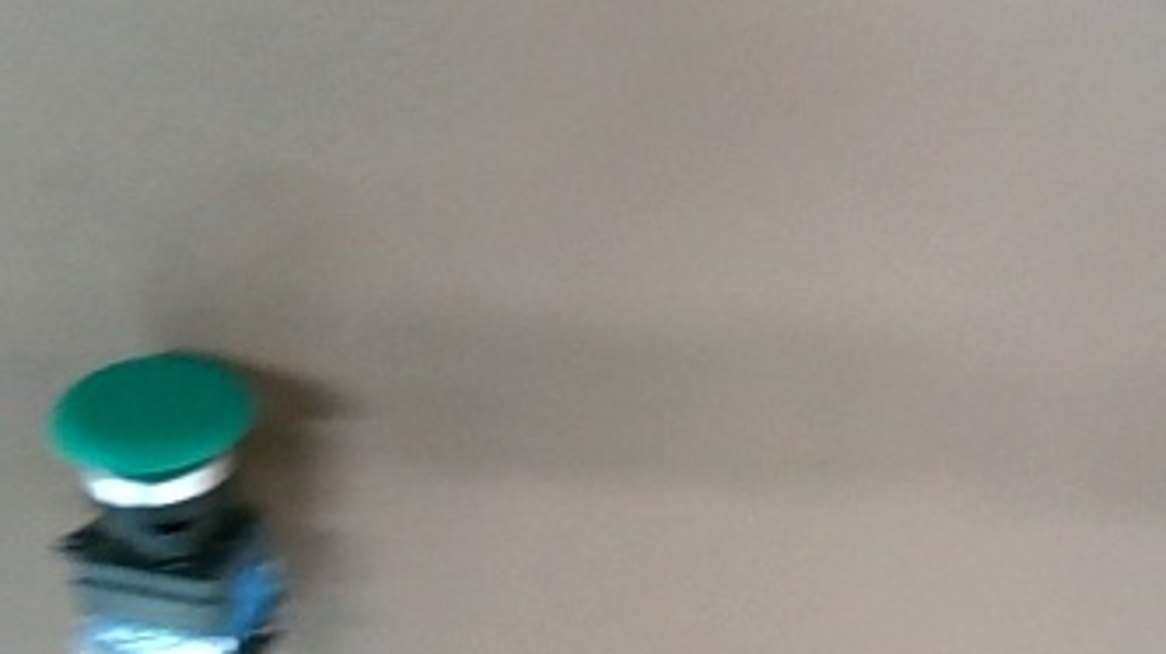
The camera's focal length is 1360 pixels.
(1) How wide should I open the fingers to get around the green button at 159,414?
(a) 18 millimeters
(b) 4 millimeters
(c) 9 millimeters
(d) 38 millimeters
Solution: (d)
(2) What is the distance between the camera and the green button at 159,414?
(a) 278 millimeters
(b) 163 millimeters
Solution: (a)
